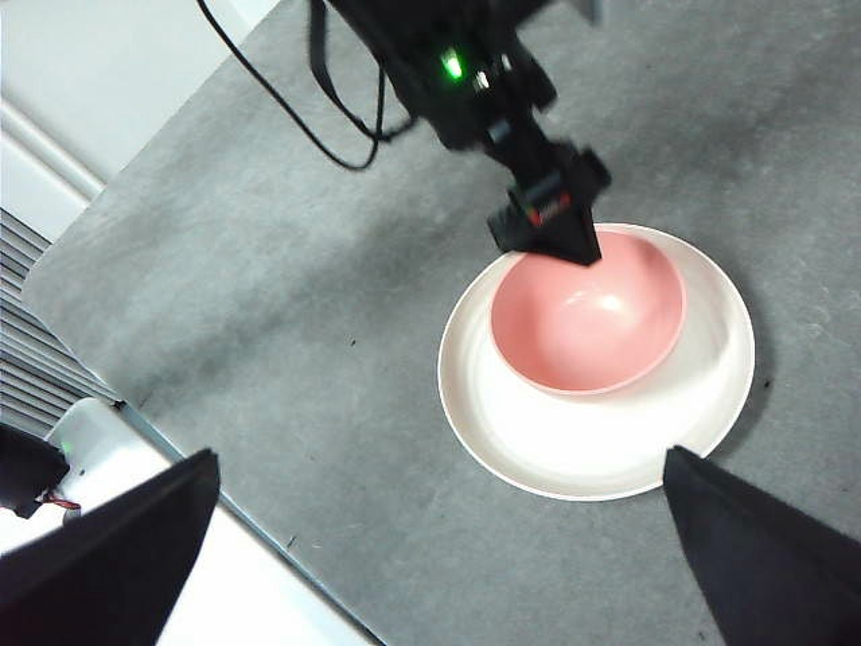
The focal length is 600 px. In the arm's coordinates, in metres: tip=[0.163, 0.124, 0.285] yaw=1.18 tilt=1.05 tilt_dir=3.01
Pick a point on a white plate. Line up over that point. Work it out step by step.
White plate: at (596, 447)
Going straight down, the gripper lands: below the picture
Offset right in the picture ≈ -0.005 m
Offset up in the picture ≈ 0.112 m
Picture right, in the arm's axes = (cos(yaw), sin(yaw)) = (cos(1.18), sin(1.18)) = (0.381, 0.925)
Picture up, in the arm's axes = (-sin(yaw), cos(yaw)) = (-0.925, 0.381)
Move = offset right * picture right + offset up * picture up = -0.005 * (0.381, 0.925) + 0.112 * (-0.925, 0.381) = (-0.106, 0.038) m
Goal = tip + move = (0.163, 0.124) + (-0.106, 0.038) = (0.057, 0.162) m
Length of the move = sqrt((-0.106)^2 + 0.038^2) = 0.113 m
Lined up already (within 0.02 m)? 0.113 >= 0.02, so no
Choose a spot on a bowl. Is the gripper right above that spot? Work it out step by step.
Bowl: at (581, 330)
Going straight down, the gripper lands: below the picture
Offset right in the picture ≈ -0.001 m
Offset up in the picture ≈ 0.195 m
Picture right, in the arm's axes = (cos(yaw), sin(yaw)) = (cos(1.18), sin(1.18)) = (0.381, 0.925)
Picture up, in the arm's axes = (-sin(yaw), cos(yaw)) = (-0.925, 0.381)
Move = offset right * picture right + offset up * picture up = -0.001 * (0.381, 0.925) + 0.195 * (-0.925, 0.381) = (-0.181, 0.073) m
Goal = tip + move = (0.163, 0.124) + (-0.181, 0.073) = (-0.018, 0.197) m
Length of the move = sqrt((-0.181)^2 + 0.073^2) = 0.195 m
Lined up (within 0.02 m)? 0.195 >= 0.02, so no
